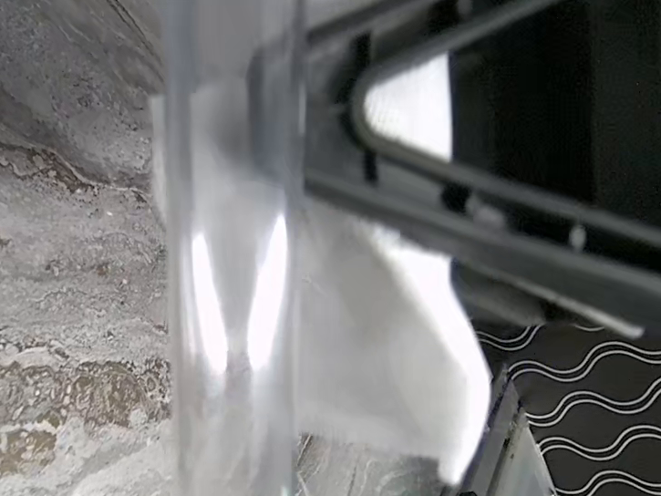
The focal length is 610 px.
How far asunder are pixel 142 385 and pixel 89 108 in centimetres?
12.5

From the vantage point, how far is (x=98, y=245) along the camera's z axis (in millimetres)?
259

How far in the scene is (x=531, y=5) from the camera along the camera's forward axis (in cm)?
10.2

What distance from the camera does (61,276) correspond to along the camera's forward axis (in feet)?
0.78

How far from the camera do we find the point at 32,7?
274mm

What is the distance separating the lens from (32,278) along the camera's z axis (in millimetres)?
226

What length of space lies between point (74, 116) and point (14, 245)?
0.07 metres

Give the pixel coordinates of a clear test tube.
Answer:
(233, 274)

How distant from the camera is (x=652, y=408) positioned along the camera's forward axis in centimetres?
61.6

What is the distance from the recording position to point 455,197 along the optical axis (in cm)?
10.7

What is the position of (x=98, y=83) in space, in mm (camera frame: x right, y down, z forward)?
(-114, -74, 293)

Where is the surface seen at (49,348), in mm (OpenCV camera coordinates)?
(-109, 36, 221)

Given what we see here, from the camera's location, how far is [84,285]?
0.25 metres

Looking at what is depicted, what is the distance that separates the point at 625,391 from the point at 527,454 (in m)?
0.11

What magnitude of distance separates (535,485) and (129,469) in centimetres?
50.8
